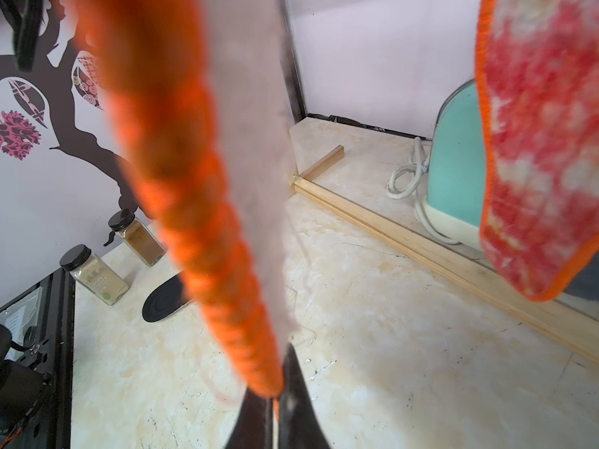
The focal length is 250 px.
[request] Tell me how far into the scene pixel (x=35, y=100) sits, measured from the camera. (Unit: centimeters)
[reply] Pixel (x=35, y=100) sits about 41.3 centimeters away.
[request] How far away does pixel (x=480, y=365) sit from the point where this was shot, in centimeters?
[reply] The depth is 25.9 centimeters.
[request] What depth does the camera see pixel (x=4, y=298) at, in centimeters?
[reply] Estimated at 49.6 centimeters.
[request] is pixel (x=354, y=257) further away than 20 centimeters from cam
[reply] yes
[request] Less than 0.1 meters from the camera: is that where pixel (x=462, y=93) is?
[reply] no
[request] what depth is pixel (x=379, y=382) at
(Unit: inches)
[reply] 10.4 inches.
